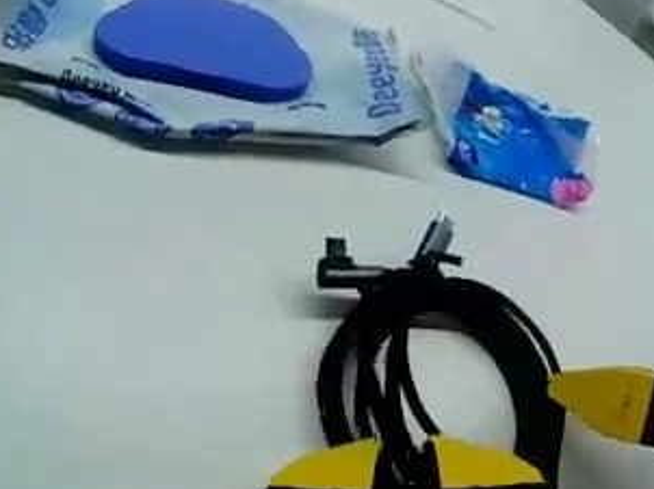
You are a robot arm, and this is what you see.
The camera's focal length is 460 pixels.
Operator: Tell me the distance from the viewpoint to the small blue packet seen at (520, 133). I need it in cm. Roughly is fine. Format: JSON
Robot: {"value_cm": 29}
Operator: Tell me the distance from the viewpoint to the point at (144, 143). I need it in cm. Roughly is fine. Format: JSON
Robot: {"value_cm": 17}
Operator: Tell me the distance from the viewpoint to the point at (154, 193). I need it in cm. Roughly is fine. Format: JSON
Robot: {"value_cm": 17}
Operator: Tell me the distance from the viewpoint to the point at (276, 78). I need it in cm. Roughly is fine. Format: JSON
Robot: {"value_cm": 21}
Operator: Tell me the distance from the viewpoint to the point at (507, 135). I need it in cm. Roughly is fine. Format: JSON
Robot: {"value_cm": 28}
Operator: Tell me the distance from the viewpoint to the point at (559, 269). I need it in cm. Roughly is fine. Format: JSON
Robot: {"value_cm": 24}
